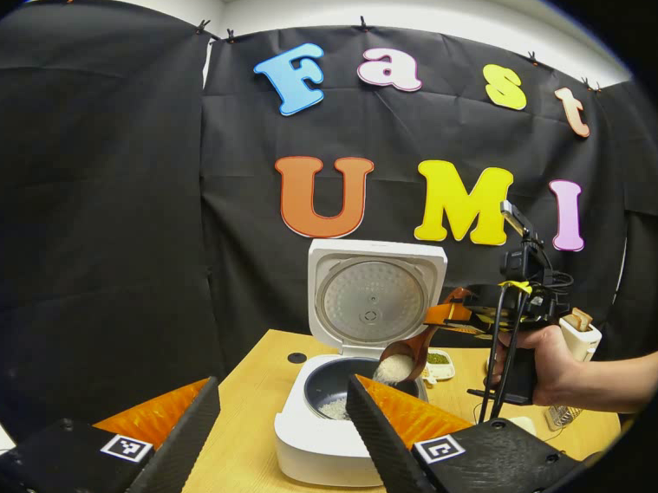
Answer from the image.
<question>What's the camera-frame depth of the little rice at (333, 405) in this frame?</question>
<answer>The little rice at (333, 405) sits 437 millimetres from the camera.</answer>
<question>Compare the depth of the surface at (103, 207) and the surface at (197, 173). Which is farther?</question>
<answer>For the surface at (103, 207) versus the surface at (197, 173), the deeper object is the surface at (197, 173).</answer>
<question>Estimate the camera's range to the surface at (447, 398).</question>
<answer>The distance between the lens and the surface at (447, 398) is 497 millimetres.</answer>
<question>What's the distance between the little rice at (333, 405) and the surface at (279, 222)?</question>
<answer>A straight line from the little rice at (333, 405) to the surface at (279, 222) would be 621 millimetres long.</answer>
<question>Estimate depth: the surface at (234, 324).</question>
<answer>In this image, the depth of the surface at (234, 324) is roughly 921 millimetres.</answer>
